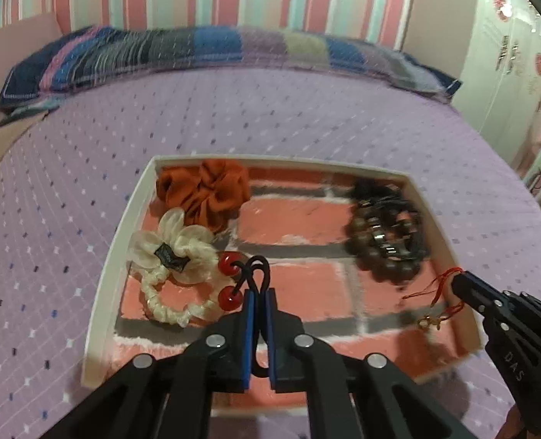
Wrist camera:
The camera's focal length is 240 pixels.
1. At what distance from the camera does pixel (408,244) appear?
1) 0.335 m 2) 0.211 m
2
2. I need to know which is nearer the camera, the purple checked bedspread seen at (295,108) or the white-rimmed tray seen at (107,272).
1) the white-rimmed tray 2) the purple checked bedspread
1
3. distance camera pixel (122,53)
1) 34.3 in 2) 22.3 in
2
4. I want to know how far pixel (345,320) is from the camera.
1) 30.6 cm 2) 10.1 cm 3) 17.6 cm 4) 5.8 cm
3
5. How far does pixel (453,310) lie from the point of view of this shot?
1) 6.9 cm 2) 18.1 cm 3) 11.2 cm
2
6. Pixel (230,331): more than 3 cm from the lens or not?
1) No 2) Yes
2
